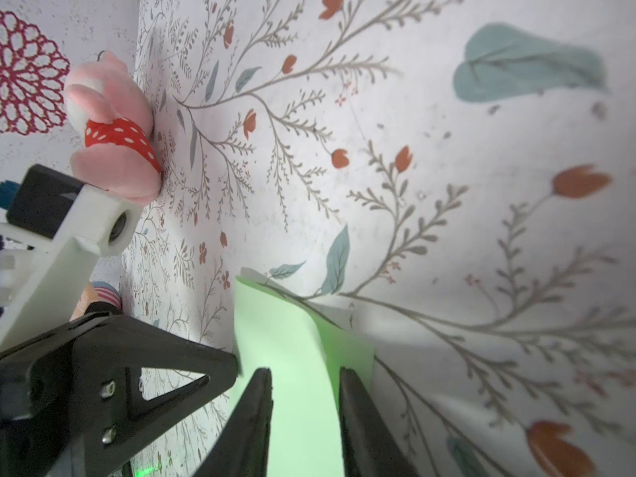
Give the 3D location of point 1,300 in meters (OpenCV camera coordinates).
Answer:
(-0.161, 0.030, 0.129)

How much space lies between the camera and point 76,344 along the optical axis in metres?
0.122

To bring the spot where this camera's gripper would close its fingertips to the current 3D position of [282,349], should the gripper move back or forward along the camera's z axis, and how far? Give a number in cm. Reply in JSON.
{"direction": "forward", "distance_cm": 3.7}

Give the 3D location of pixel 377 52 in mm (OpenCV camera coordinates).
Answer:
(21, -62, 95)

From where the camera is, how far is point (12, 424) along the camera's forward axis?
100 mm

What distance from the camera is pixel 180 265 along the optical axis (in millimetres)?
250

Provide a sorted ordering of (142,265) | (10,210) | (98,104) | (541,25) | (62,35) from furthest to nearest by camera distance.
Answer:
(62,35)
(142,265)
(98,104)
(10,210)
(541,25)

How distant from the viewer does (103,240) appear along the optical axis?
5.35 inches

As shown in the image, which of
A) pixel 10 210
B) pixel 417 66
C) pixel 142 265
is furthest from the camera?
pixel 142 265

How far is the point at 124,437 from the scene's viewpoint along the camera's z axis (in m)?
0.135

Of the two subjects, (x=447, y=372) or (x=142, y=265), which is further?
(x=142, y=265)

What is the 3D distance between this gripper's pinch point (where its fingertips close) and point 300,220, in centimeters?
6.3

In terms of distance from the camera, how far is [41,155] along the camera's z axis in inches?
17.55

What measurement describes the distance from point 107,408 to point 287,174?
0.141 metres

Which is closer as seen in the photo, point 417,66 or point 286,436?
point 417,66

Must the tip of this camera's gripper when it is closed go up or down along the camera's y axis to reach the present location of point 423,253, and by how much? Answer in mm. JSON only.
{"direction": "up", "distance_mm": 44}

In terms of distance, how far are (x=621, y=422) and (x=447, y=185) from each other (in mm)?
58

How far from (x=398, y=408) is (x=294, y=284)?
6.2 centimetres

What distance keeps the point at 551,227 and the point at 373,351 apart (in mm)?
62

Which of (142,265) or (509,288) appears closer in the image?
(509,288)

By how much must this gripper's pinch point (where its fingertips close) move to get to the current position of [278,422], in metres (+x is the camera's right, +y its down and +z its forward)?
(-0.015, 0.040, 0.042)

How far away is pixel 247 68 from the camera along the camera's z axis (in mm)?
162

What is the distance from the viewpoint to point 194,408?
0.495 feet

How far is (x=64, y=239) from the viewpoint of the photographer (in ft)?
0.416

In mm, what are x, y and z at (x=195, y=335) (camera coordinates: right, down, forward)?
(-103, 76, 221)

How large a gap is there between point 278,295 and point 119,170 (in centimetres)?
22.8

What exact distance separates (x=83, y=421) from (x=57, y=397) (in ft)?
0.052
